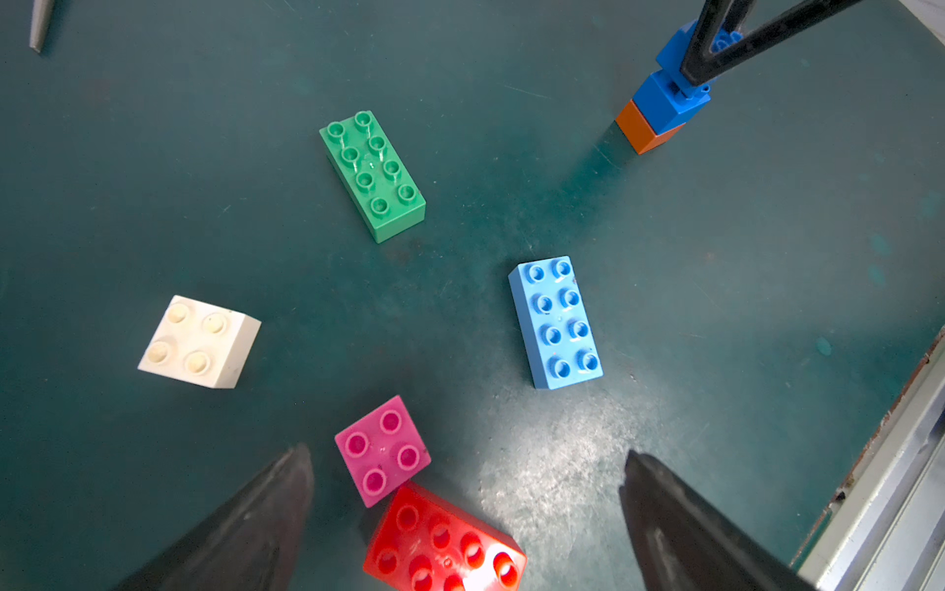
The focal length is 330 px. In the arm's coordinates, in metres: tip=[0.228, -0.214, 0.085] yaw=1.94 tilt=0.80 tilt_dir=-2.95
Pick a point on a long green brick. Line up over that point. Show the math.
Long green brick: pixel (389, 200)
Where the gripper would land: (443, 444)
Offset right in the image: about -0.034 m
Offset up in the image: about 0.115 m
Image right, in the arm's axes = (cos(yaw), sin(yaw)) = (cos(1.94), sin(1.94)) = (-0.361, 0.933)
Image up, in the arm's axes = (-sin(yaw), cos(yaw)) = (-0.933, -0.361)
Move = offset right * image right + offset up * image up = -0.034 * (-0.361, 0.933) + 0.115 * (-0.933, -0.361) = (-0.095, -0.073) m
Goal = tip + move = (0.228, -0.214) + (-0.095, -0.073) = (0.133, -0.287) m
Distance to move = sqrt((-0.095)^2 + (-0.073)^2) = 0.120 m
Lined up to begin with (within 0.02 m)? 0.120 >= 0.02, so no
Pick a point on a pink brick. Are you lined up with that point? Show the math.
Pink brick: pixel (382, 448)
Where the gripper would land: (443, 444)
Offset right in the image: about -0.028 m
Offset up in the image: about 0.001 m
Image right, in the arm's axes = (cos(yaw), sin(yaw)) = (cos(1.94), sin(1.94)) = (-0.361, 0.933)
Image up, in the arm's axes = (-sin(yaw), cos(yaw)) = (-0.933, -0.361)
Move = offset right * image right + offset up * image up = -0.028 * (-0.361, 0.933) + 0.001 * (-0.933, -0.361) = (0.009, -0.026) m
Goal = tip + move = (0.228, -0.214) + (0.009, -0.026) = (0.237, -0.240) m
Distance to move = sqrt(0.009^2 + (-0.026)^2) = 0.028 m
Lined up (within 0.02 m)? 0.028 >= 0.02, so no
